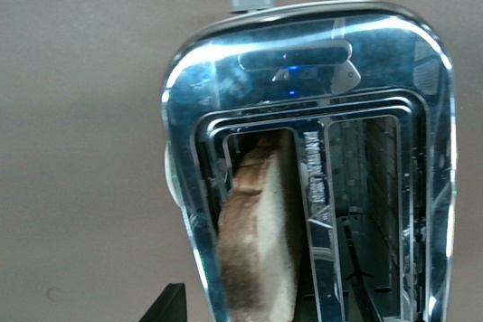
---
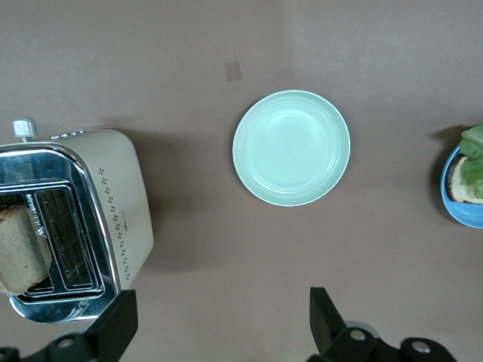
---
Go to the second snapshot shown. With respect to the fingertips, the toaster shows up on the left side of the frame.
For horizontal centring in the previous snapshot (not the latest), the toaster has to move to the left.
